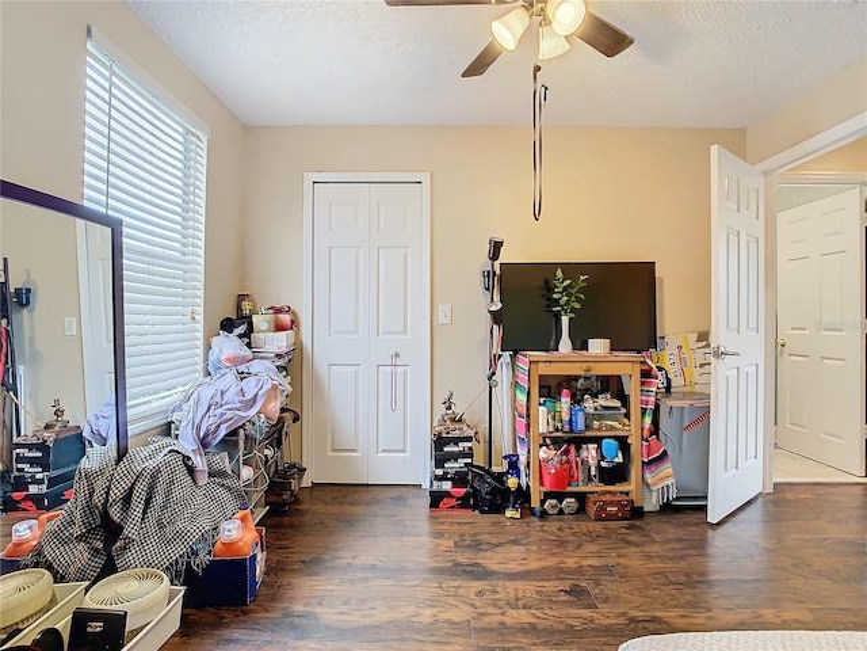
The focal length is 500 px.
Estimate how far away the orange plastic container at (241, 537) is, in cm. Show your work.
Endpoints: (240, 510), (240, 557)
Actual span ≈ 18.9 cm
Span in the image = 557 − 510 = 47 px
Distance = focal length × actual span ÷ span in the image = 500 × 18.9 ÷ 47 = 201.1 cm
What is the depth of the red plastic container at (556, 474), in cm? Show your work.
Endpoints: (539, 476), (570, 476)
Actual span ≈ 17.3 cm
Span in the image = 570 − 539 = 31 px
Distance = focal length × actual span ÷ span in the image = 500 × 17.3 ÷ 31 = 279.0 cm
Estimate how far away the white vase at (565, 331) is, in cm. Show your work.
Endpoints: (565, 315), (565, 353)
Actual span ≈ 23.3 cm
Span in the image = 353 − 315 = 38 px
Distance = focal length × actual span ÷ span in the image = 500 × 23.3 ÷ 38 = 306.6 cm
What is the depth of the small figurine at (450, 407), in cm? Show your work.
Endpoints: (449, 390), (449, 421)
Actual span ≈ 20.7 cm
Span in the image = 421 − 390 = 31 px
Distance = focal length × actual span ÷ span in the image = 500 × 20.7 ÷ 31 = 333.9 cm
